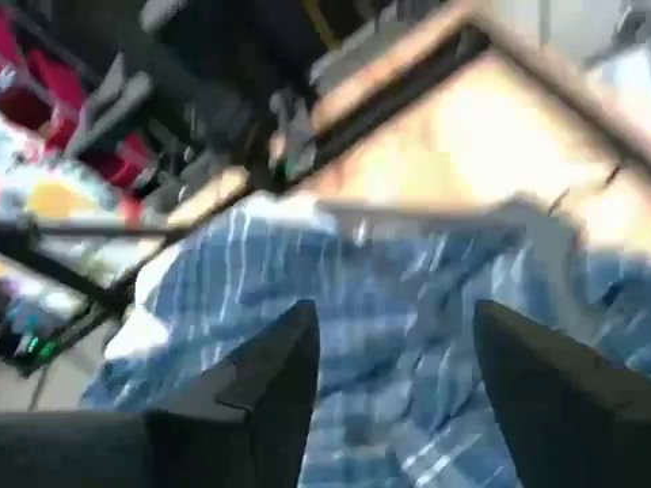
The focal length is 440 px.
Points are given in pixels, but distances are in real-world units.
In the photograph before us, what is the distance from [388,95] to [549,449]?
0.65 meters

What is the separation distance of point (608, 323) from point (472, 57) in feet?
1.40

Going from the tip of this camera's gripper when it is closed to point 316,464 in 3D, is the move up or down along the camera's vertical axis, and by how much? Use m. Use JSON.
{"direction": "down", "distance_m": 0.156}

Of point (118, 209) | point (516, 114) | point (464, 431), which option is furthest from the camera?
point (118, 209)

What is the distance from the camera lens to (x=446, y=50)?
634mm

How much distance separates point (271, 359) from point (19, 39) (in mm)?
2685

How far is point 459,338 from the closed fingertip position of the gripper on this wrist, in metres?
0.28

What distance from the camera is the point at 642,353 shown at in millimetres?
285

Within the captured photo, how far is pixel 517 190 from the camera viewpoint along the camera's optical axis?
17.01 inches

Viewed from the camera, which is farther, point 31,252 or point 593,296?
point 31,252

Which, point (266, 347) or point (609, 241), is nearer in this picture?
point (266, 347)

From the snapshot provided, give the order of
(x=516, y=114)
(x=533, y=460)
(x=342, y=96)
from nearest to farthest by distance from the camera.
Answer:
(x=533, y=460), (x=516, y=114), (x=342, y=96)

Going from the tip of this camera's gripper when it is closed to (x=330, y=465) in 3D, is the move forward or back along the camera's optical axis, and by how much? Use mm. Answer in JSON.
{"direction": "forward", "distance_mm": 235}

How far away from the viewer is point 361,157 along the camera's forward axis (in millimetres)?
634

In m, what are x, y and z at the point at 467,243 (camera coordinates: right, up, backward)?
(0.134, 0.001, -0.403)

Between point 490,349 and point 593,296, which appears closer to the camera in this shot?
point 490,349

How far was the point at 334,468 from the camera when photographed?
340mm

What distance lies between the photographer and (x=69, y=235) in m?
0.67

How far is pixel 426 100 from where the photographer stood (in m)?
0.62

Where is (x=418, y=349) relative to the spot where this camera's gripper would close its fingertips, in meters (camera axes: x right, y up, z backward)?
(0.063, -0.073, -0.269)

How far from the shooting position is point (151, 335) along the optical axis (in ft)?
1.84

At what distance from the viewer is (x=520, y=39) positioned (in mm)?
541

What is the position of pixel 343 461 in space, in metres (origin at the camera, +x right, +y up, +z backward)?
(0.015, -0.171, -0.342)

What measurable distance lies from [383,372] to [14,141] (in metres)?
2.31

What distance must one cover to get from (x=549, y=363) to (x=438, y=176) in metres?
0.47

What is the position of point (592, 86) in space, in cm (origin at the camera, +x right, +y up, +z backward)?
(27.9, 16.6, -43.4)

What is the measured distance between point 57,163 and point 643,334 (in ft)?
8.12
